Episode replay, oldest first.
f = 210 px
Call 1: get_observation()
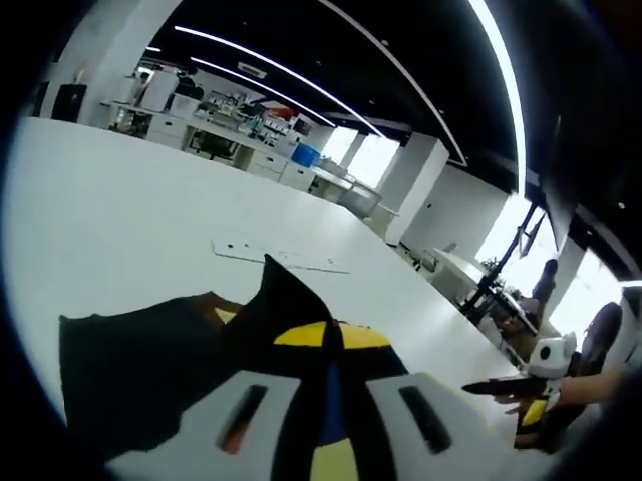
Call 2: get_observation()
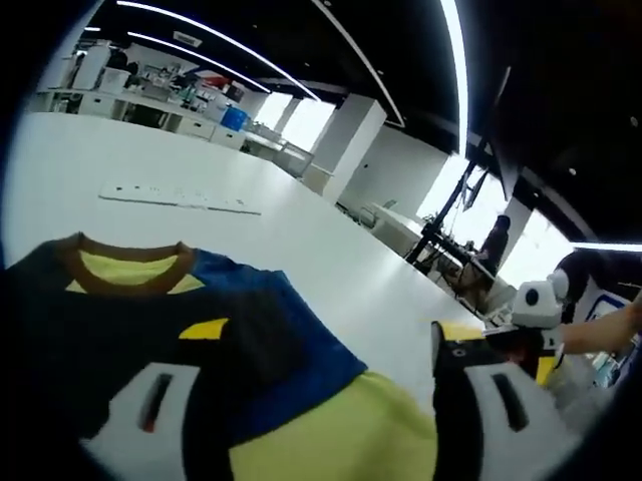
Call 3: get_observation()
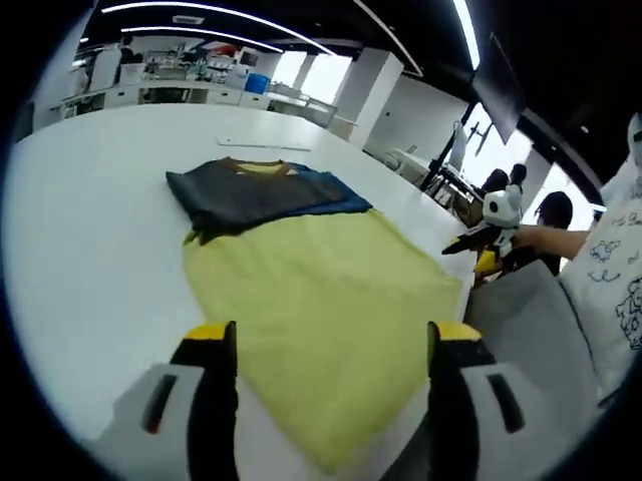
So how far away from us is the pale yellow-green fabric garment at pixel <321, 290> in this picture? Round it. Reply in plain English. 0.2 m.
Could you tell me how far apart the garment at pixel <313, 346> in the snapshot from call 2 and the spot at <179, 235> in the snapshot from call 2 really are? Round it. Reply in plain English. I get 0.2 m.
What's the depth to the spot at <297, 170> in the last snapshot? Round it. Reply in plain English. 0.4 m or so.
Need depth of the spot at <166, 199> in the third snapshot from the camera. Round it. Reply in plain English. About 0.2 m from the camera.
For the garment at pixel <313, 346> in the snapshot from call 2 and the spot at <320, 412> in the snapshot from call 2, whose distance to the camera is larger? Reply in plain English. The garment at pixel <313, 346> in the snapshot from call 2, I'd say.
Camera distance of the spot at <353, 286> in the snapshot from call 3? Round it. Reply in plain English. It's 0.2 m away.
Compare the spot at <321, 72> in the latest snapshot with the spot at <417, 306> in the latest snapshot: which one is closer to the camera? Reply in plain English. It's the spot at <417, 306> in the latest snapshot.
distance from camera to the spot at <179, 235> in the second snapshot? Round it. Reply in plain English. About 0.2 m.
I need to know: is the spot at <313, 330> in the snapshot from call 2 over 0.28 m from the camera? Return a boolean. False
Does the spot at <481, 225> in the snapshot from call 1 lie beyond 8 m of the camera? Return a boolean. False
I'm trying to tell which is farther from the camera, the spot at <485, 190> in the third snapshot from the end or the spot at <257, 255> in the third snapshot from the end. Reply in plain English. My answer is the spot at <485, 190> in the third snapshot from the end.
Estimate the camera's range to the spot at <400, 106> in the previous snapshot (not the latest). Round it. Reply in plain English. Its depth is about 3.8 m.
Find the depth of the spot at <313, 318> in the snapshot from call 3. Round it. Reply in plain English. Around 0.2 m.
